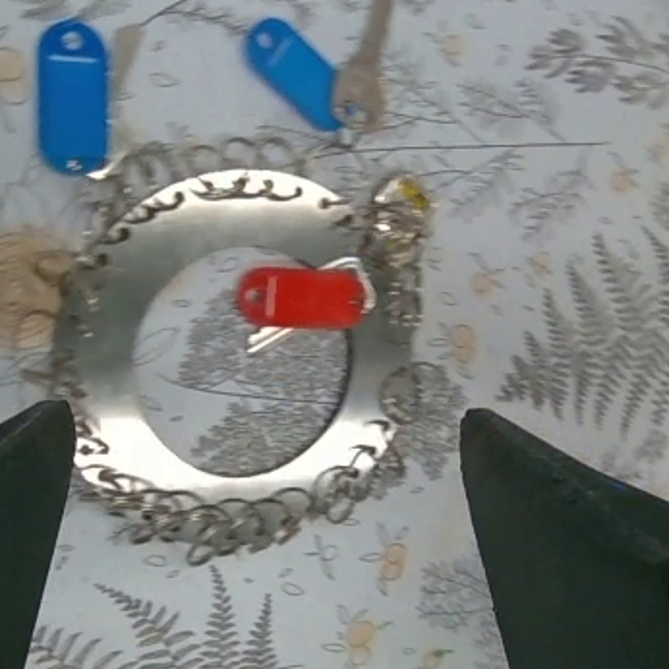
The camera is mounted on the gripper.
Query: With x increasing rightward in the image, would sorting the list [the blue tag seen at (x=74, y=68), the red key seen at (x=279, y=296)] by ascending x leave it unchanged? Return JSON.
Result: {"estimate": "yes"}
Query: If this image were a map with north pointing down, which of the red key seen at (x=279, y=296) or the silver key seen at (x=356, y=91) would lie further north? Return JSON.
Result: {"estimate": "the red key"}
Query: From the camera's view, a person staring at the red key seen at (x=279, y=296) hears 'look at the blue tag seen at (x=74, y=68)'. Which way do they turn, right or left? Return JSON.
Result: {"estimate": "left"}
